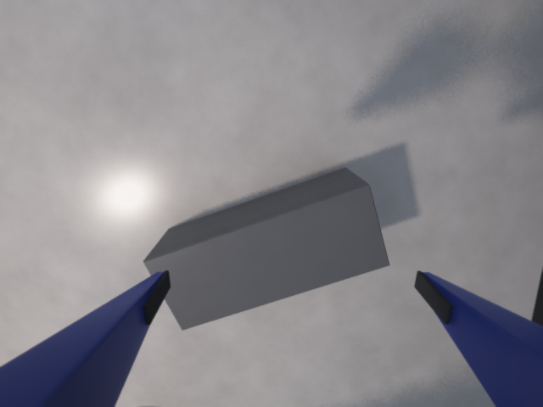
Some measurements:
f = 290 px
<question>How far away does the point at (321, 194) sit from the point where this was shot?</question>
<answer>About 19.3 cm.</answer>
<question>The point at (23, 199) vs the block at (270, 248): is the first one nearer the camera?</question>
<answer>No.</answer>
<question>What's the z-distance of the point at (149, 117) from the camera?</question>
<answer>About 21.6 cm.</answer>
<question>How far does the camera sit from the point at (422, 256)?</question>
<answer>About 26.1 cm.</answer>
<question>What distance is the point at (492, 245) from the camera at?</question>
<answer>About 25.9 cm.</answer>
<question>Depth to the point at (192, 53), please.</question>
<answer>About 20.3 cm.</answer>
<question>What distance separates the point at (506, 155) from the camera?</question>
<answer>About 23.3 cm.</answer>
